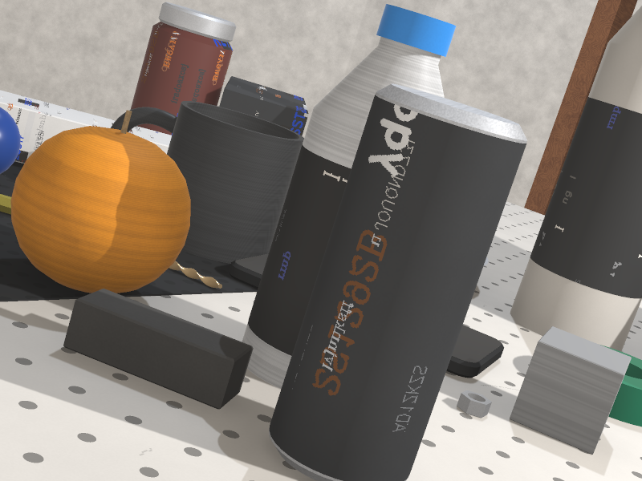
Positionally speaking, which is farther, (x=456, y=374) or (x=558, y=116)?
(x=558, y=116)

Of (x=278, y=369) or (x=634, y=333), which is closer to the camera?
(x=278, y=369)

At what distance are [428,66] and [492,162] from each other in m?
0.10

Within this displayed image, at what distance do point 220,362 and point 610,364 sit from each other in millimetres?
188

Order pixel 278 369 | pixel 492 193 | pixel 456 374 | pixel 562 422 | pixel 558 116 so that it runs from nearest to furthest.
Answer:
pixel 492 193 → pixel 278 369 → pixel 562 422 → pixel 456 374 → pixel 558 116

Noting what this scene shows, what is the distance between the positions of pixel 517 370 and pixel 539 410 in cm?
8.9

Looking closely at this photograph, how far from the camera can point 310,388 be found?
0.34m

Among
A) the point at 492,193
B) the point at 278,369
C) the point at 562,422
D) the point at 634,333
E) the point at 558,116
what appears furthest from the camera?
the point at 558,116

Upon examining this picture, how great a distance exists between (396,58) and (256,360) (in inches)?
5.38

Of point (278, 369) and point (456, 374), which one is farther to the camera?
point (456, 374)

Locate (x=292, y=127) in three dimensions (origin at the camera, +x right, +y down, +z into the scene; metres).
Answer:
(-0.022, -0.087, 0.784)

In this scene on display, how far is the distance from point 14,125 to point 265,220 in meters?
0.15

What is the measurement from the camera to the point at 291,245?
41.7 cm

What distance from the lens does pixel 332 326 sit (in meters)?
0.34

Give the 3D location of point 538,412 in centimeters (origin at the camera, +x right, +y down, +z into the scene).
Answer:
(9.9, 7.8, 46.7)

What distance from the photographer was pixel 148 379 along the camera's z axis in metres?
0.39

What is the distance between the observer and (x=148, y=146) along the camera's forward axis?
17.74 inches

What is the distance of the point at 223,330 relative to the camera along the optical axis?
0.47 meters

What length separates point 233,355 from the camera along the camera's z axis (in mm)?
381

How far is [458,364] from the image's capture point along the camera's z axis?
19.99 inches

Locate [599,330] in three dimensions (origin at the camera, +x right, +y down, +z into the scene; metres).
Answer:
(0.175, 0.057, 0.641)

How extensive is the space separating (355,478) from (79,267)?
159 millimetres

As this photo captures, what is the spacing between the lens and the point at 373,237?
0.33 meters
